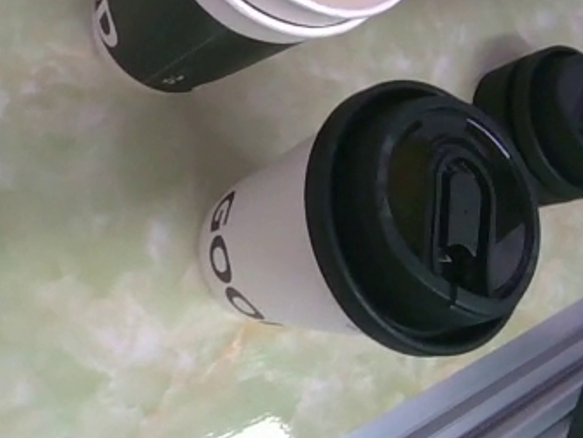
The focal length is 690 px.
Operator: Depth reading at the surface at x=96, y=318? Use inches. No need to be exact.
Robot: 11
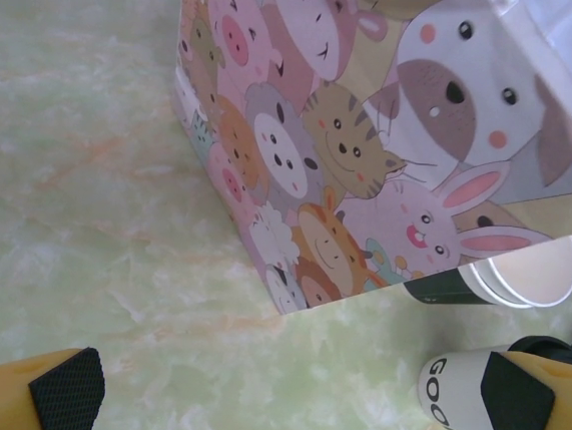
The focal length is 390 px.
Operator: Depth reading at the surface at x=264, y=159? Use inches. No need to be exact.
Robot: 9
